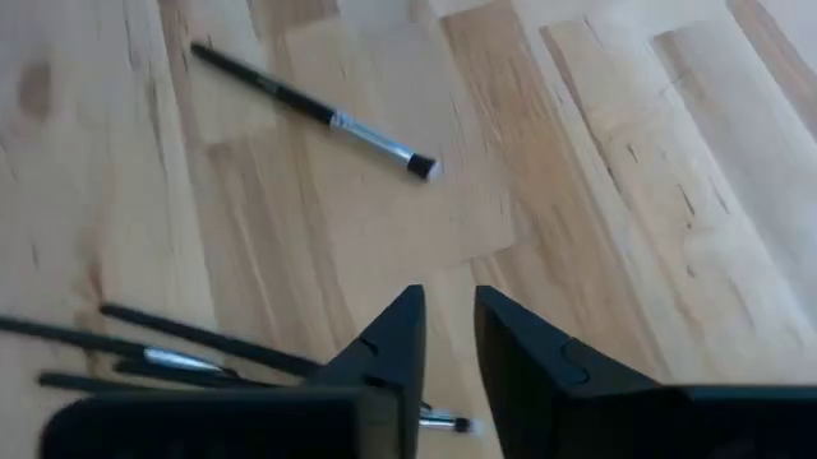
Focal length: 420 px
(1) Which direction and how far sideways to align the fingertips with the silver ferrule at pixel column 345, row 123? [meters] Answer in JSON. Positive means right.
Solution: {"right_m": -0.043}
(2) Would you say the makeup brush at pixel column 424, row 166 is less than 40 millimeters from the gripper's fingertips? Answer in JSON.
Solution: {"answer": false}
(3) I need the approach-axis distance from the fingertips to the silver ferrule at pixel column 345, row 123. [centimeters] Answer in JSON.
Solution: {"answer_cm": 9.7}
